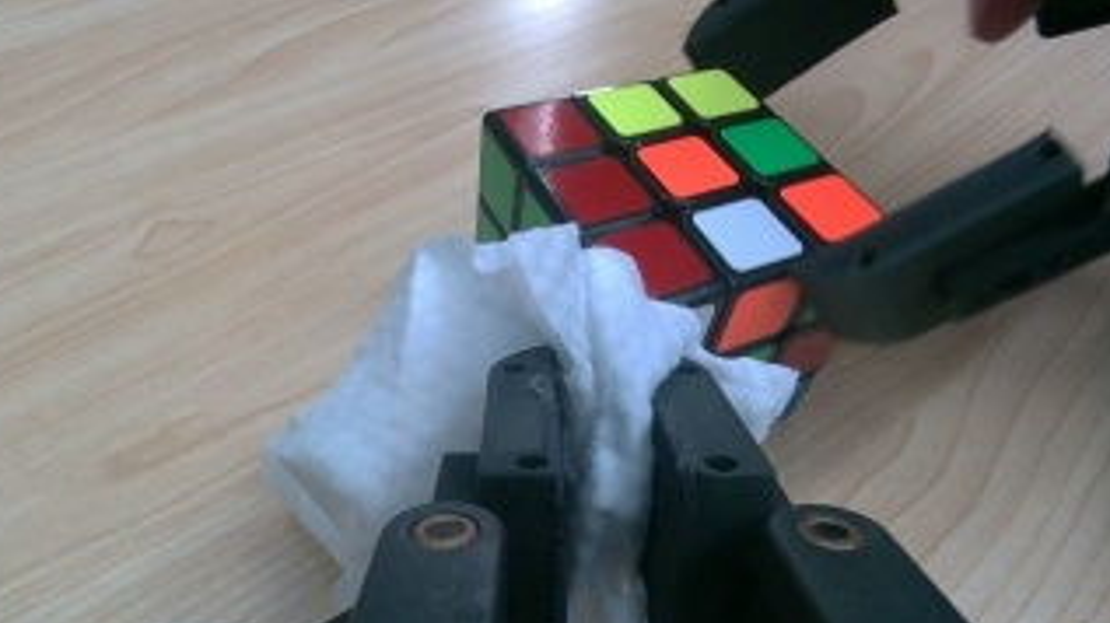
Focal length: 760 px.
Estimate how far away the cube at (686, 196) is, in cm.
12.8
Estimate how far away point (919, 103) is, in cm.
26.3
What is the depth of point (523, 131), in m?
0.128
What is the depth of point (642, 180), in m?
0.131
